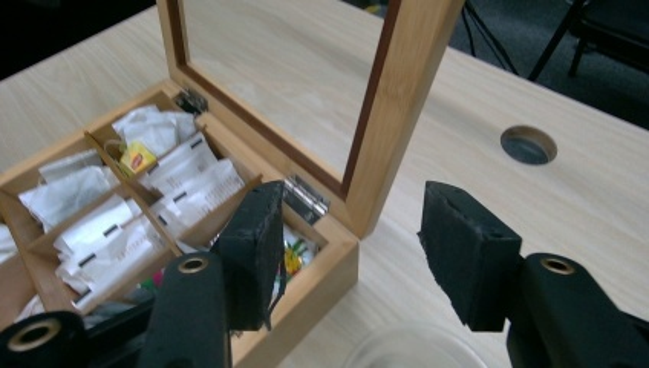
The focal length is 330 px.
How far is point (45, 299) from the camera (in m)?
0.19
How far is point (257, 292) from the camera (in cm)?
7.1
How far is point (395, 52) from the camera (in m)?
0.13
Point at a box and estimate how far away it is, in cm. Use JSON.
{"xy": [334, 203], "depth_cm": 19.9}
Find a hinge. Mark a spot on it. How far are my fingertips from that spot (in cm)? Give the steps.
Where the fingertips would meet: pixel (350, 203), depth ≈ 11.2 cm
Hinge: pixel (306, 203), depth ≈ 21.3 cm
Ahead = object depth - fingertip depth = 21.3 - 11.2 = 10.1 cm
Right of the fingertips ≈ -2.0 cm
Down from the fingertips ≈ 0.6 cm
Total distance = √(ahead² + right² + down²) = √(10.1² + (-2.0)² + 0.6²) = 10.3 cm
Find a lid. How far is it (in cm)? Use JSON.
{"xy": [276, 57], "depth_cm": 42.0}
